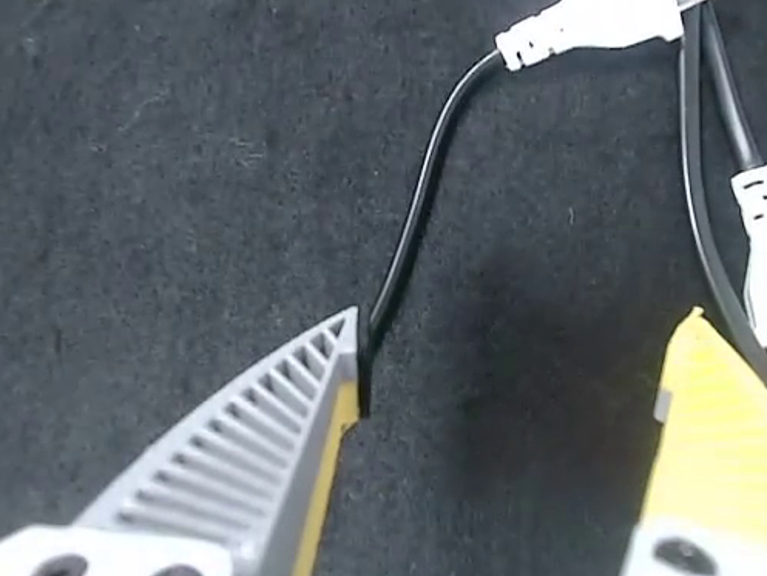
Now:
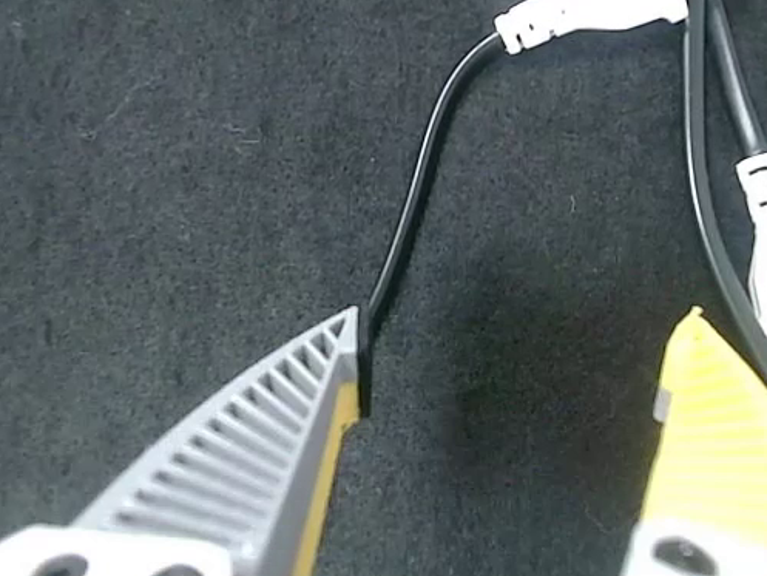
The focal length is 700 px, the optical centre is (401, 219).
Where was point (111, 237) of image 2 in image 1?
[120, 247]
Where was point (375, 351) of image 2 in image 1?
[378, 359]
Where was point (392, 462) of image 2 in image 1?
[395, 469]
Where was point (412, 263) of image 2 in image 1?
[415, 273]
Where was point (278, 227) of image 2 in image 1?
[283, 238]
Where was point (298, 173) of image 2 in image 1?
[303, 186]
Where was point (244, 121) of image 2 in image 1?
[250, 135]
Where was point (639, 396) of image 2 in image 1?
[638, 403]
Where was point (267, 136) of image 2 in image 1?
[273, 150]
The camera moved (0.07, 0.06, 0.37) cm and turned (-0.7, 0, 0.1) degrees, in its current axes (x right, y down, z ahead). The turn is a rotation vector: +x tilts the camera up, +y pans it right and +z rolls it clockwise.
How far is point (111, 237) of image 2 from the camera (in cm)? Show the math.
In image 1: (120, 247)
Lens distortion: small
With the camera's turn undone = (120, 247) rotated by (0.7, 0, -0.1) degrees = (120, 239)
Disparity in x = 120 - 111 = 9 px, too small to triangulate
Depth ≈ 16.6 cm
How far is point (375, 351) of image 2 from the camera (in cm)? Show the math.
In image 1: (378, 359)
Lens distortion: small
With the camera's turn undone = (378, 359) rotated by (0.7, 0, -0.1) degrees = (378, 350)
Disparity in x = 378 - 375 = 3 px, too small to triangulate
Depth ≈ 15.8 cm
